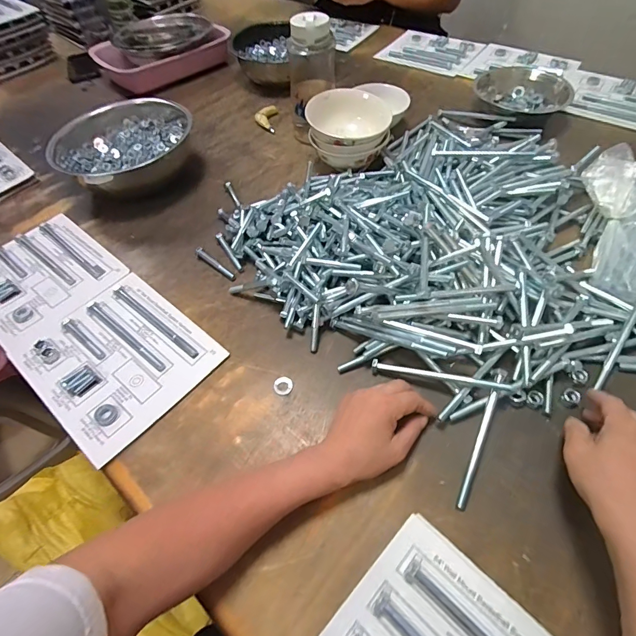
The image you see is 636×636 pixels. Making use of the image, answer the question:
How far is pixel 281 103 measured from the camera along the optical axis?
90.8cm

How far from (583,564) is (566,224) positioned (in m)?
0.493

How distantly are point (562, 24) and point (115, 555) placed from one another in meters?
2.245

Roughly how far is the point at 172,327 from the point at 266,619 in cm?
34.9

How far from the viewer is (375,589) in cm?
34.0

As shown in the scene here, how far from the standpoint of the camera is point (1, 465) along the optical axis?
48.39 inches

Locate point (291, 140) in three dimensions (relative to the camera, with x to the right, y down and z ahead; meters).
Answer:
(-0.057, -0.377, 0.809)

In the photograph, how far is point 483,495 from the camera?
0.391m

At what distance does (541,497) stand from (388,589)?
0.596 ft

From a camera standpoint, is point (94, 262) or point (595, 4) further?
point (595, 4)

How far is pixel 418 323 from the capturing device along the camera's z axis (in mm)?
479

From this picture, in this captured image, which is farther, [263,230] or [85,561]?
[263,230]

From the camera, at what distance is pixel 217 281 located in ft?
1.884

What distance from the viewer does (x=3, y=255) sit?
0.629 meters

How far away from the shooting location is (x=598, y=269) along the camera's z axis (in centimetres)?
53.5

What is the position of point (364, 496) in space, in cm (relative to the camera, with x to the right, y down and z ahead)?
(4.9, 18.6, 39.8)

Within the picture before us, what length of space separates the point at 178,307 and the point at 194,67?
854mm

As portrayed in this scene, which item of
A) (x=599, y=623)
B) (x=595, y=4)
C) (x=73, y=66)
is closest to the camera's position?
(x=599, y=623)

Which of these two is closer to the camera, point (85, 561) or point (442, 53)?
point (85, 561)

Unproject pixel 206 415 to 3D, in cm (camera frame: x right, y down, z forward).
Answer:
(-13.2, 11.6, 45.1)

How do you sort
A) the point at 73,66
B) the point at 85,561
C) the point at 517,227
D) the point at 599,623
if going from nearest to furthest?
the point at 85,561 < the point at 599,623 < the point at 517,227 < the point at 73,66

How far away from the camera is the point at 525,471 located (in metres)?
0.404

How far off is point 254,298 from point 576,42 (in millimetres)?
1882
